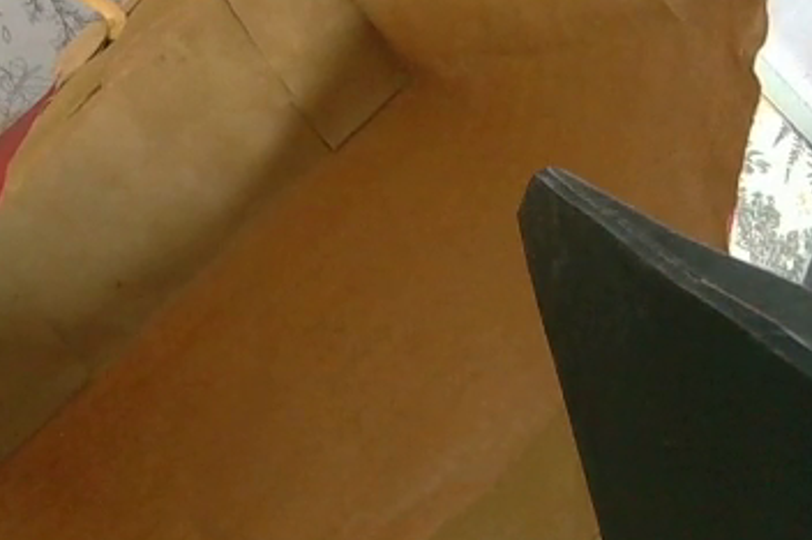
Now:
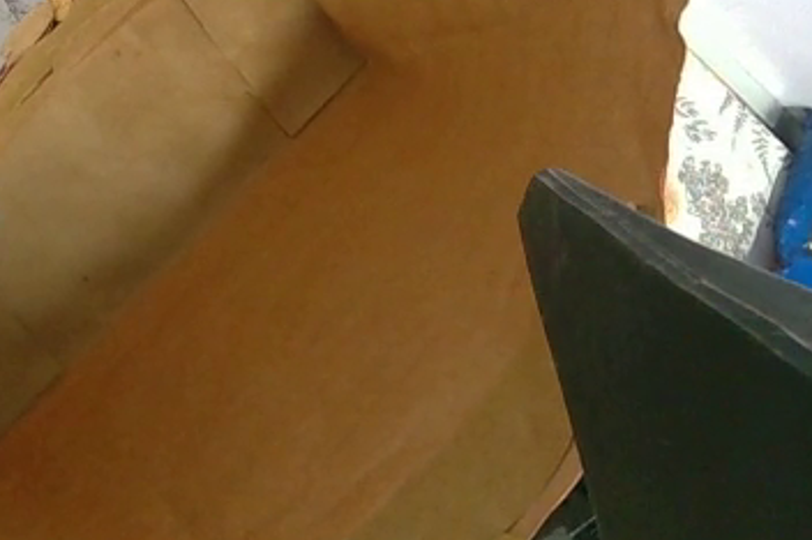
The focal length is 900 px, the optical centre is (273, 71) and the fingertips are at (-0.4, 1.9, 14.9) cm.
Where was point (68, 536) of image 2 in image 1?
out of view
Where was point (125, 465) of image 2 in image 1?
[152, 479]
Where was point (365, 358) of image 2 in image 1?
[403, 388]
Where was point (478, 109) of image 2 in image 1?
[530, 135]
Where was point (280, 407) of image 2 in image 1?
[313, 432]
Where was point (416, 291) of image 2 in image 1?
[458, 321]
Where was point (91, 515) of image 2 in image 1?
[115, 530]
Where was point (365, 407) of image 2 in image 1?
[403, 439]
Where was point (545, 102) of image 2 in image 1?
[602, 133]
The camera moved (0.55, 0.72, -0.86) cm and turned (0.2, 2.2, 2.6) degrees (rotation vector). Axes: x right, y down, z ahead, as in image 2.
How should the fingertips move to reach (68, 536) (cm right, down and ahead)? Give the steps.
In image 1: out of view, so can't triangulate
Depth by eye ≈ 34.6 cm
Right of the camera ≈ -8.0 cm
Down from the camera ≈ 18.1 cm
From the fingertips = (right, down, depth) − fingertips = (-8.0, 18.1, 34.6) − (-0.4, 1.9, 14.9) = (-7.6, 16.2, 19.7) cm
Between the fingers? no
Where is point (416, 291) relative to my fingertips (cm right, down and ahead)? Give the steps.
In image 1: (458, 321)
Lens distortion: small
Corrected for the turn = (458, 321) rotated by (-0.2, -2.2, -2.6) degrees = (434, 315)
Parallax in y = 315 − 291 = 24 px
Pixels from centre = 315 − 71 = 244 px
Depth = (focal length × move down − pixels from centre × move ahead) / parallax = (900 × 0.72 − 244 × (-0.86)) / 24 = (648 − (-209.84)) / 24 = 857.84 / 24 = 35.7 cm
Right of the camera = (x − centre x) × depth / focal length = (416 − 273) × 35.7 / 900 = 5.7 cm
Down from the camera = (y − centre y) × depth / focal length = (291 − 71) × 35.7 / 900 = 8.7 cm
From the fingertips = (right, down, depth) − fingertips = (5.7, 8.7, 35.7) − (-0.4, 1.9, 14.9) = (6.1, 6.8, 20.8) cm
Between the fingers? no
